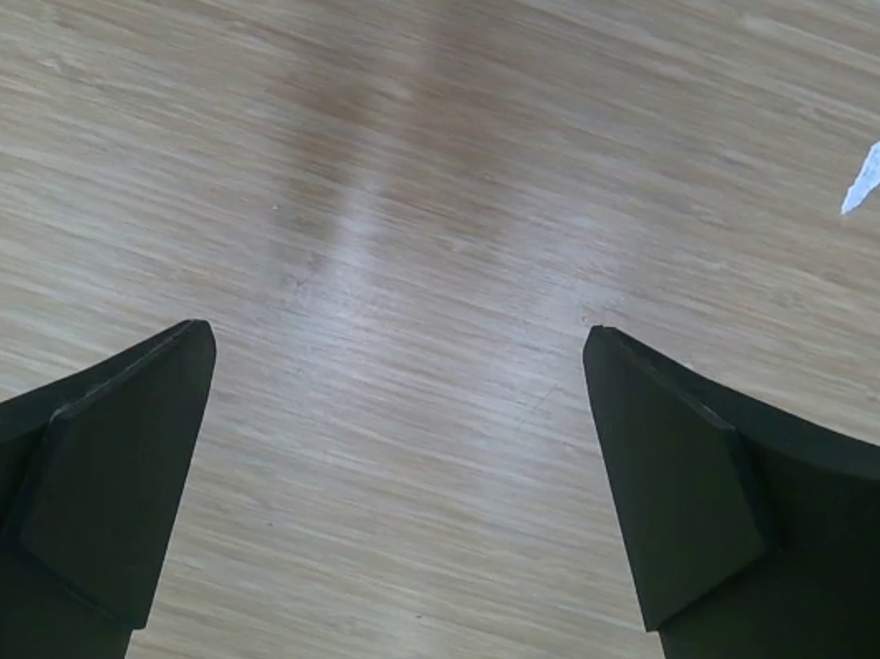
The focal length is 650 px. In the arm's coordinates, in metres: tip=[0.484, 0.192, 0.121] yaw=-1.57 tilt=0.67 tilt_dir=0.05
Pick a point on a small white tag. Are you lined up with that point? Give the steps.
Small white tag: at (877, 165)
Where the gripper would land if it went straight down: (408, 253)
Gap right in the image ≈ 0.170 m
Gap up in the image ≈ 0.037 m
Image right, in the arm's axes = (cos(yaw), sin(yaw)) = (cos(-1.57), sin(-1.57)) = (0.001, -1.000)
Image up, in the arm's axes = (-sin(yaw), cos(yaw)) = (1.000, 0.001)
Move = gap right × image right + gap up × image up = 0.170 × (0.001, -1.000) + 0.037 × (1.000, 0.001) = (0.037, -0.170) m
New position = tip + move = (0.484, 0.192) + (0.037, -0.170) = (0.521, 0.022) m
Distance to move = √(0.037² + (-0.170)²) = 0.174 m
Lined up (within 0.02 m)? 0.174 ≥ 0.02, so no
